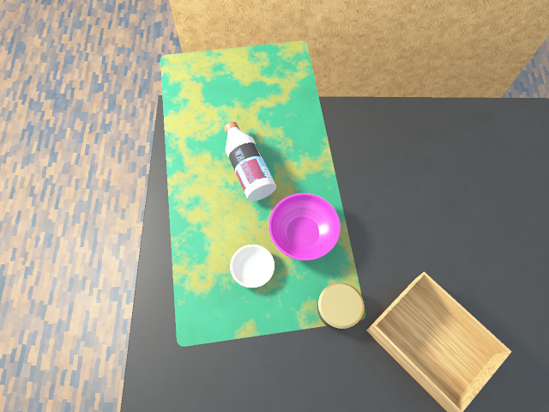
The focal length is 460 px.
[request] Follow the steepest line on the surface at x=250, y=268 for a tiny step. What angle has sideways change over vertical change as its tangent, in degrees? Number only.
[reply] 90
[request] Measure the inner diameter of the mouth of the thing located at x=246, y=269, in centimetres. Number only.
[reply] 7.8
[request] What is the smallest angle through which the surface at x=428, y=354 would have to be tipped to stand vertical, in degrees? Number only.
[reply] 90
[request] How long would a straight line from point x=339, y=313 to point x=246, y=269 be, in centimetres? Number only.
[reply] 19.8
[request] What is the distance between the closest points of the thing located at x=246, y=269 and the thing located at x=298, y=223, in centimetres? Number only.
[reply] 2.0
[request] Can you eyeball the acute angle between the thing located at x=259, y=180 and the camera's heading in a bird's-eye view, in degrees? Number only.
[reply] 25
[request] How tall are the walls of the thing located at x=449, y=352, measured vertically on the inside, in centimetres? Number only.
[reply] 5.6
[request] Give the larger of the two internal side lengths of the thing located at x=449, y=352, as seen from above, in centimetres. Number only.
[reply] 18.8
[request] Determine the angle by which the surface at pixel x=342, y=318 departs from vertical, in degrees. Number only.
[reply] 90
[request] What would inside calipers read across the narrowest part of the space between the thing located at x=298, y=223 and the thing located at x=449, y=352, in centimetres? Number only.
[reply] 15.0
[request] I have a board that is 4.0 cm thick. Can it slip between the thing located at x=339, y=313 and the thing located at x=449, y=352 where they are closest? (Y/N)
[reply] N
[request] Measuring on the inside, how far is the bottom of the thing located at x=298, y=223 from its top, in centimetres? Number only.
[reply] 3.8
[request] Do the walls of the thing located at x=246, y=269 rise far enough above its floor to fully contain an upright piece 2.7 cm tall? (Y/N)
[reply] N
